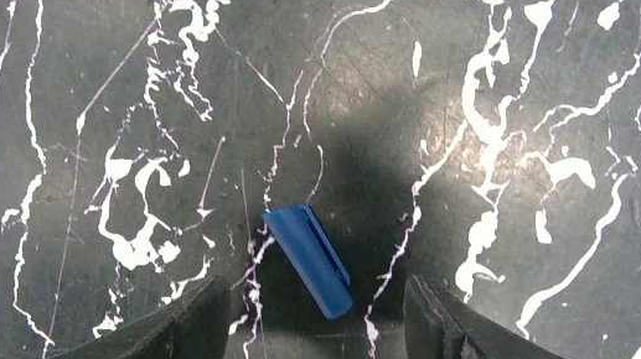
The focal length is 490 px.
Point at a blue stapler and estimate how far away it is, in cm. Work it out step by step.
Position in the image: (296, 229)
Endpoints: (283, 208), (349, 309)
Apparent size = √((349 − 283)² + (309 − 208)²) = 121 px
Actual size ≈ 4.0 cm
Distance = focal length × actual size ÷ apparent size = 490 × 4.0 ÷ 121 = 16.2 cm
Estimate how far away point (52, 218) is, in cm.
17.4
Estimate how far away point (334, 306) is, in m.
0.162
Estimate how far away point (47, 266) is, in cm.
17.8
